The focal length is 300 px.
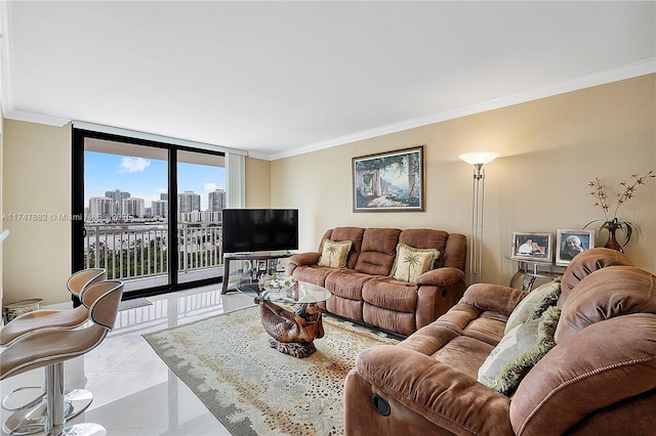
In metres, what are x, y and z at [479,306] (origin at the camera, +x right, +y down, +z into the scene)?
(1.22, 0.71, 2.42)

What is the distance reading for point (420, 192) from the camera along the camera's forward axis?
387cm

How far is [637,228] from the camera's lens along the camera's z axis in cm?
253

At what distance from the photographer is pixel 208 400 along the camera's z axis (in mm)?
2000

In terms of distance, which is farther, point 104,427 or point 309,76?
point 309,76

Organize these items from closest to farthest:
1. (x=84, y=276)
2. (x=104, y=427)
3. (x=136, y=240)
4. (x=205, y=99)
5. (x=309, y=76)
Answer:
(x=104, y=427) < (x=84, y=276) < (x=309, y=76) < (x=205, y=99) < (x=136, y=240)

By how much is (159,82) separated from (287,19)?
1.52 meters

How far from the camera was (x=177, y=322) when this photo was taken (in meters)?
3.45

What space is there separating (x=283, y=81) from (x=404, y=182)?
2.07 meters

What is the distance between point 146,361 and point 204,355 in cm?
47

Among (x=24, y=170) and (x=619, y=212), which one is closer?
(x=619, y=212)

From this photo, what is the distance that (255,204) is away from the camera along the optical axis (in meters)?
5.84

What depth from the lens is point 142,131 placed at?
14.1 feet

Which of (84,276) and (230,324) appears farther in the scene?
(230,324)

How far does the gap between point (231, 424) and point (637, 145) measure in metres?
3.73

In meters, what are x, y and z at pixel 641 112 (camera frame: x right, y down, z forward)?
(2.60, -0.88, 2.50)

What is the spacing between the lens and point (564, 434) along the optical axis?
2.70 feet

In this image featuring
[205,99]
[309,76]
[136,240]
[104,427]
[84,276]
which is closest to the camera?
[104,427]

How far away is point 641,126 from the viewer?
2.50 meters

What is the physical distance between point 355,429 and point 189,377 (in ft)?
5.13

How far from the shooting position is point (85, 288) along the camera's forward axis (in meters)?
1.95

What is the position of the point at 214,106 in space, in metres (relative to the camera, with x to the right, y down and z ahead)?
(-1.27, -1.25, 3.38)

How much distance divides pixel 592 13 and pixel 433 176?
2097mm
